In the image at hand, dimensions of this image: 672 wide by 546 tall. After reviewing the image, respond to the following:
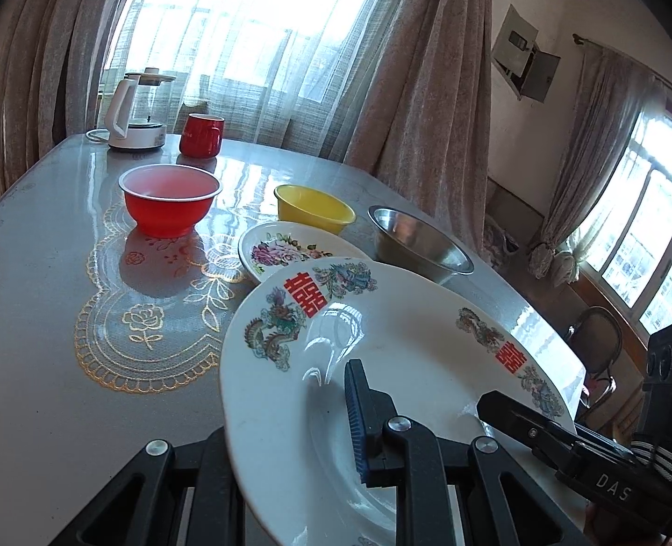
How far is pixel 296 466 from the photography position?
0.068m

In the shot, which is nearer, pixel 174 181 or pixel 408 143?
pixel 174 181

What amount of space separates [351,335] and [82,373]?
167 mm

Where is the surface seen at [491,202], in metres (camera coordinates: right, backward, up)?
(1.358, -2.193, 0.628)

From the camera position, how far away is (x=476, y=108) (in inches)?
44.57

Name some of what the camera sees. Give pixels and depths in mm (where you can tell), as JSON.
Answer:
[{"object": "red bowl", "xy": [169, 200], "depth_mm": 218}, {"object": "glossy grey table", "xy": [41, 318]}, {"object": "small floral plate", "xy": [289, 252], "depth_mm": 311}, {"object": "yellow bowl", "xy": [314, 207]}, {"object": "large white plate", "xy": [415, 341], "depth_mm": 167}, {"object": "red mug", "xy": [202, 135], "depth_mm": 469}]

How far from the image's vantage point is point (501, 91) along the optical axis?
155.8cm

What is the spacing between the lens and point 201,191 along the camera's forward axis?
0.296m

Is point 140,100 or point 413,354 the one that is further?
point 140,100

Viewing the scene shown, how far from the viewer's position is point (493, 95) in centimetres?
157.9

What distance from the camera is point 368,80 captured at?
97.8cm

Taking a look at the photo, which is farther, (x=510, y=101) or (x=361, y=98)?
(x=510, y=101)

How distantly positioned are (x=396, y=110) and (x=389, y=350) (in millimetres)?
1142

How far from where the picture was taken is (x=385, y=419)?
3.09 inches

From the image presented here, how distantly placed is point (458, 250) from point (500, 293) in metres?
0.183

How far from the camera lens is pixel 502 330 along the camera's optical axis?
17.2 cm

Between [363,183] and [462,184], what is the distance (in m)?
0.781

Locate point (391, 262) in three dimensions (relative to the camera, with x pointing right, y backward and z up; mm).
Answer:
(74, -374, 14)
